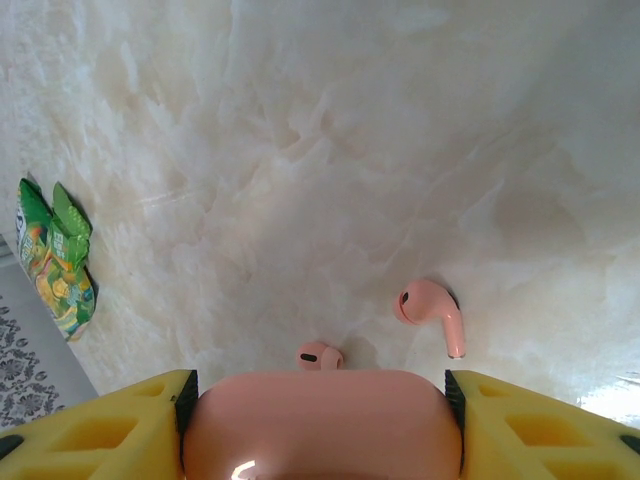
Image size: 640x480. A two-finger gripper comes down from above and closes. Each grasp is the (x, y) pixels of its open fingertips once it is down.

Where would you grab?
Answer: [[400, 340], [459, 254]]

